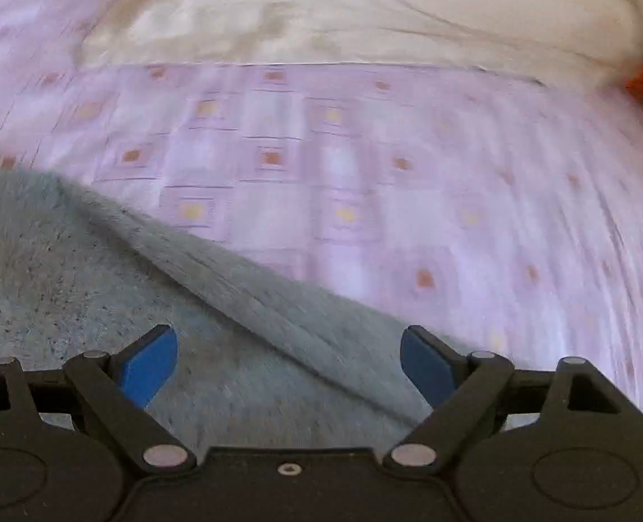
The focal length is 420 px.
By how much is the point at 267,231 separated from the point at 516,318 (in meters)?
0.145

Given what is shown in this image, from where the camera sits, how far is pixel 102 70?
0.246 m

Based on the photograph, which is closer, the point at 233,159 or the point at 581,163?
the point at 233,159

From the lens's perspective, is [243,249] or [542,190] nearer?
[243,249]

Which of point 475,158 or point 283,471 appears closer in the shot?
point 283,471

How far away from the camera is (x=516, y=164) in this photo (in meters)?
0.282

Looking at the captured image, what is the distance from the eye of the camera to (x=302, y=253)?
204 mm

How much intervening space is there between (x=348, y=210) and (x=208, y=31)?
0.193m

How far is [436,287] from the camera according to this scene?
0.700 ft

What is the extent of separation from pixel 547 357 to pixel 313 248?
14.9 centimetres

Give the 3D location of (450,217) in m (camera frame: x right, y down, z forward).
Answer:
(0.077, -0.025, 0.239)

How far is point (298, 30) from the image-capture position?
29.5cm

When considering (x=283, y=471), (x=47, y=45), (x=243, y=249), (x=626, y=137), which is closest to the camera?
(x=283, y=471)

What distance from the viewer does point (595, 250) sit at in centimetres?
26.1

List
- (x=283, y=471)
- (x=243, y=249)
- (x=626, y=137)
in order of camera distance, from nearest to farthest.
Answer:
(x=283, y=471), (x=243, y=249), (x=626, y=137)

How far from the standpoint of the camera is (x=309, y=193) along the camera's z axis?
22.1 cm

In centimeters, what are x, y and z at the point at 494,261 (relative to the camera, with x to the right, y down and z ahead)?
(10.1, 0.1, 23.0)

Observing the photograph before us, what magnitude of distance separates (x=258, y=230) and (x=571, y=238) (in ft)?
0.706

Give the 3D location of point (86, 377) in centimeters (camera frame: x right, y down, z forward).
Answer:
(-5.1, 2.6, 7.9)

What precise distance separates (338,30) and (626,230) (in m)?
0.292

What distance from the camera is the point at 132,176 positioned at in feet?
0.670

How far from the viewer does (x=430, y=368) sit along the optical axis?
11.5 cm

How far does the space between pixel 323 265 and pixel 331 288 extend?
0.012 metres
